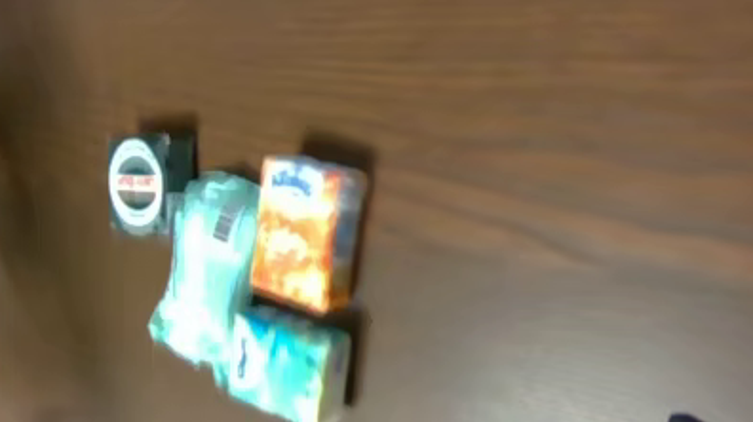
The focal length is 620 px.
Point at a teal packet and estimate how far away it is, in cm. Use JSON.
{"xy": [204, 297], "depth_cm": 36.2}
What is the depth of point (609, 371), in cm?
27.0
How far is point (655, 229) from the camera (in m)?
0.254
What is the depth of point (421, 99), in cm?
30.8
